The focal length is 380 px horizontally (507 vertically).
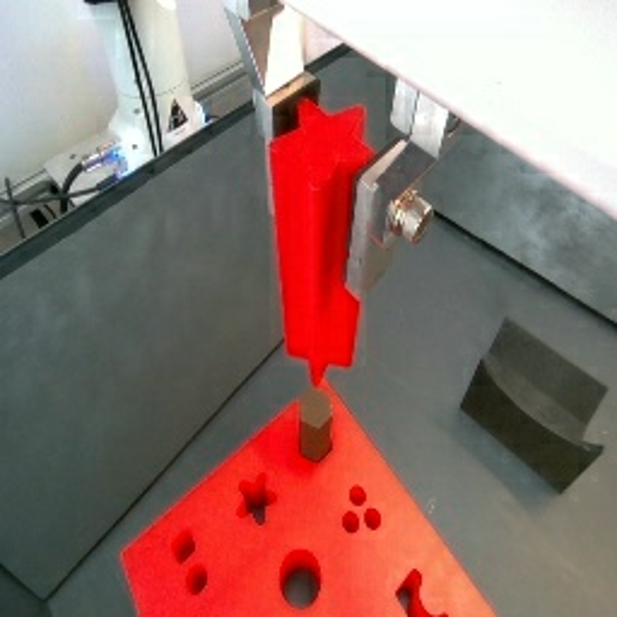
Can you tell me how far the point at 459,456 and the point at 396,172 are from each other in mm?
379

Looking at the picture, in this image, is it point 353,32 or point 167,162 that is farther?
point 167,162

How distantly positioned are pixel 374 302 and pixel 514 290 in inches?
8.18

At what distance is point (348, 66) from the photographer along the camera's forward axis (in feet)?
1.870

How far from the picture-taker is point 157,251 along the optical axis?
0.417 m

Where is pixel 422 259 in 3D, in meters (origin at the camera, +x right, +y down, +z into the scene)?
(0.188, -0.060, 0.583)

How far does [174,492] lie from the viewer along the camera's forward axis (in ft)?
1.332

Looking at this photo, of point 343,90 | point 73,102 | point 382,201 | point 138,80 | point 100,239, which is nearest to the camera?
point 382,201

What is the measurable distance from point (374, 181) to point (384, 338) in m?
0.412

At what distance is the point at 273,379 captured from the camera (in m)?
0.476

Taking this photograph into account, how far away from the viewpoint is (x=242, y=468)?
0.367 m

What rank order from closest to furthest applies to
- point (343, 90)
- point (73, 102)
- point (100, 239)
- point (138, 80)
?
1. point (100, 239)
2. point (138, 80)
3. point (343, 90)
4. point (73, 102)

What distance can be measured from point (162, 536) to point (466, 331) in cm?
41.2

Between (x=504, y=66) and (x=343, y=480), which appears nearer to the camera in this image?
(x=504, y=66)

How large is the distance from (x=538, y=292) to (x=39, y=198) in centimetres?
79.3

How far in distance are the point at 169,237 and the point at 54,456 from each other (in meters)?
0.200

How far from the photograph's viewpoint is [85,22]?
0.714m

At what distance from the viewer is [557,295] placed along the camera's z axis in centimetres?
54.2

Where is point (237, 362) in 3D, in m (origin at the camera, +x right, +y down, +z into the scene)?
(-0.078, 0.048, 0.464)

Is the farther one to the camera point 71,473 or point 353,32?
point 71,473

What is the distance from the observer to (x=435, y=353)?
1.622 feet

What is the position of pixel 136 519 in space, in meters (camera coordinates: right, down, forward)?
(-0.173, 0.164, 0.392)

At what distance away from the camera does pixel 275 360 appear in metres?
0.491
